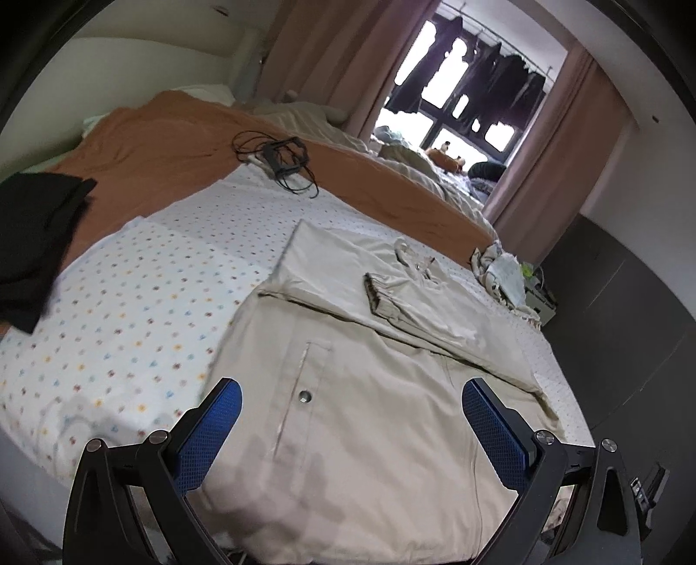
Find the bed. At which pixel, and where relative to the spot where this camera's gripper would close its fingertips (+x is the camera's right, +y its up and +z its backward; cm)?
(131, 304), offset (-26.7, 2.7, -11.0)

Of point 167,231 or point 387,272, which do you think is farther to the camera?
point 387,272

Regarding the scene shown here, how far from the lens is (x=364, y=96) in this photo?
1.193 m

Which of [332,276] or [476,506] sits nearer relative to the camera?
[476,506]

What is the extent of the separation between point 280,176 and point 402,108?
1.480m

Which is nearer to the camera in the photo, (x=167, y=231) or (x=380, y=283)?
(x=167, y=231)

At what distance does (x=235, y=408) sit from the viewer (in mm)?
102

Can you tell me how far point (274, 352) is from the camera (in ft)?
0.974

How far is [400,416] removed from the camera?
1.012 feet

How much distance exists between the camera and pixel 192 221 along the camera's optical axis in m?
0.409

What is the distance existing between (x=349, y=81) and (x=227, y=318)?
1.549 m

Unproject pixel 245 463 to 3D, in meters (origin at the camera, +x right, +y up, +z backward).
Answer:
(-0.090, -0.141, -0.181)

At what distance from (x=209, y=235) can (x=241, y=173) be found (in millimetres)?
346

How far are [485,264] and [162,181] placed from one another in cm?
109.6

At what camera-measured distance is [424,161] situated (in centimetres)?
112.2

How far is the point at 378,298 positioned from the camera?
1.534ft

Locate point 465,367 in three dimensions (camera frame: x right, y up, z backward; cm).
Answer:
(21.4, -13.0, -45.1)

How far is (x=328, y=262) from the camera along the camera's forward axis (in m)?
0.505
